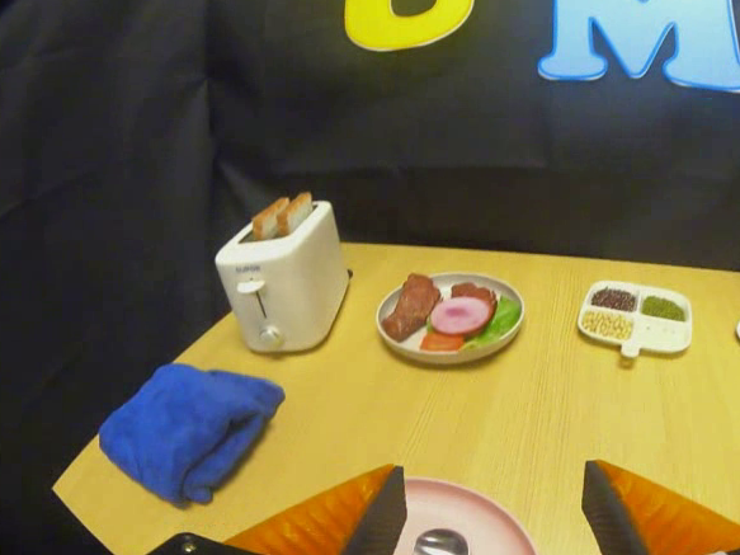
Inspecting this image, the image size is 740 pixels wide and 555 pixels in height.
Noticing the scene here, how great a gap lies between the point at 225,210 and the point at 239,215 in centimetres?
4.6

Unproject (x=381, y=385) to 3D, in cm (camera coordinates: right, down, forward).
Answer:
(0.9, 14.8, 49.0)

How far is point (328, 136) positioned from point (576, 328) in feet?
2.141

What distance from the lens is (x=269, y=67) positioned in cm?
81.1

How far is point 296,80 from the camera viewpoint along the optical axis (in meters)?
0.800

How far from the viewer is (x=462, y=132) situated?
708mm

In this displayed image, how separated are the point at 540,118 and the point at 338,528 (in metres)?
0.725

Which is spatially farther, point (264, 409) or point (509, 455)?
point (264, 409)

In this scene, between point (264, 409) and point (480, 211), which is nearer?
point (264, 409)

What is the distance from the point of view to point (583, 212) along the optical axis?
67.6 centimetres

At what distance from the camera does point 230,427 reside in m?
0.391

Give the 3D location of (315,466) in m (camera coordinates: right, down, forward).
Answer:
(-0.067, 0.212, 0.380)

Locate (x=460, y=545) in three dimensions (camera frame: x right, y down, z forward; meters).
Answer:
(0.053, 0.241, 0.259)

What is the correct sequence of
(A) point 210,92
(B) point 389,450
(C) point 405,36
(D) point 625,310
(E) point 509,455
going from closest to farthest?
(E) point 509,455 → (B) point 389,450 → (D) point 625,310 → (C) point 405,36 → (A) point 210,92

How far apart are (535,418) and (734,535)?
35.8 centimetres

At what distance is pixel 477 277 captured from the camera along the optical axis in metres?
0.650

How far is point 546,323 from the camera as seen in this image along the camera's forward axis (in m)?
0.551

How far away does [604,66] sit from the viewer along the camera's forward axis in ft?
1.728

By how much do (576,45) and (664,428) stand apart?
673 mm

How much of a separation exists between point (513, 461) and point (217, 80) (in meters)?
1.083

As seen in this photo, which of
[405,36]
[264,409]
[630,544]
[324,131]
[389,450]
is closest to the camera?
[630,544]

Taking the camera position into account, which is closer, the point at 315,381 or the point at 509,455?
the point at 509,455

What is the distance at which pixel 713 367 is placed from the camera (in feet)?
1.226
